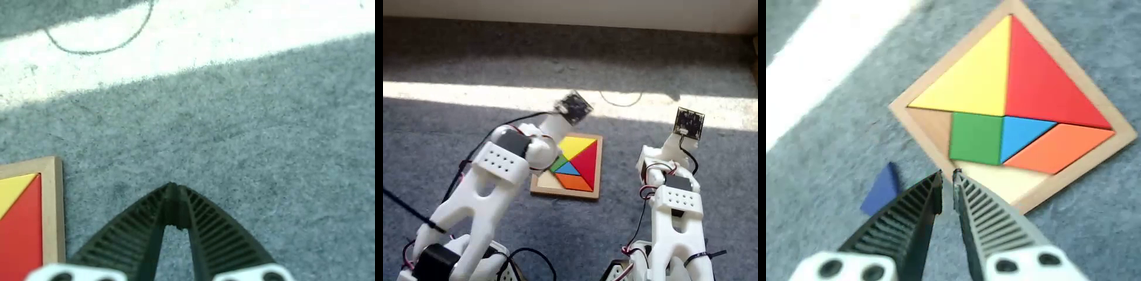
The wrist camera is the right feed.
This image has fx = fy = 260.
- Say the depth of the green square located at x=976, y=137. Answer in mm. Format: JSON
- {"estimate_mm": 190}
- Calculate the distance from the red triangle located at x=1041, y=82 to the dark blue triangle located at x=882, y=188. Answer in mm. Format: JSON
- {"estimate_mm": 140}
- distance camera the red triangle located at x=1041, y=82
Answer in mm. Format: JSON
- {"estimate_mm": 180}
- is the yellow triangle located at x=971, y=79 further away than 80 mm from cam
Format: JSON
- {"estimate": true}
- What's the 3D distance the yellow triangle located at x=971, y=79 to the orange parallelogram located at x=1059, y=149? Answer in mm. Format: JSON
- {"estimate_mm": 78}
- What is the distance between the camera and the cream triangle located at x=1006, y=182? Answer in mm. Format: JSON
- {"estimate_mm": 196}
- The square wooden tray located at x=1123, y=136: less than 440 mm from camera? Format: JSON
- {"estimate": true}
